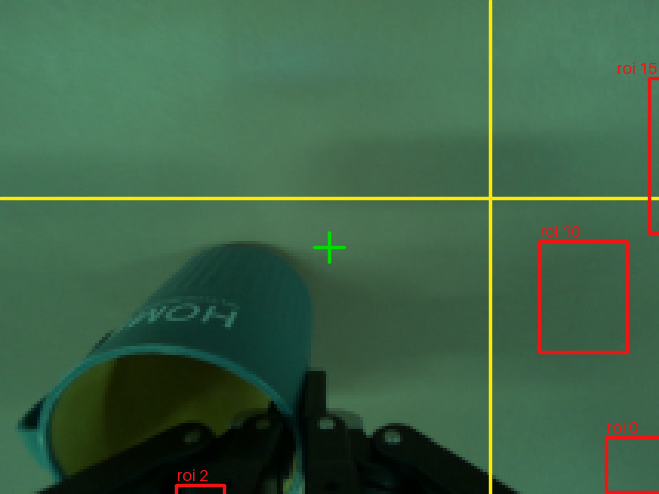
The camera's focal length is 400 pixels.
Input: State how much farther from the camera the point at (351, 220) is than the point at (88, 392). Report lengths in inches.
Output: roughly 2.6 inches
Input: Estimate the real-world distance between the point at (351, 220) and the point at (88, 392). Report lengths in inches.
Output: roughly 5.1 inches
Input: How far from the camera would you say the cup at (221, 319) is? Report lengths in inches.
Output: roughly 5.0 inches
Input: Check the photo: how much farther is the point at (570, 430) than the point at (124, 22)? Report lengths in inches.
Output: roughly 3.1 inches
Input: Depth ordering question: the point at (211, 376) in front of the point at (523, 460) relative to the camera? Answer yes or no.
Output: yes
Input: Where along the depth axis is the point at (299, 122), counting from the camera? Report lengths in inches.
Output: roughly 7.2 inches
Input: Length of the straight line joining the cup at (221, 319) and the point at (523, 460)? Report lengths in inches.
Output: roughly 9.3 inches
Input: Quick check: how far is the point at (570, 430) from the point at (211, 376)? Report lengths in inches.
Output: roughly 8.8 inches
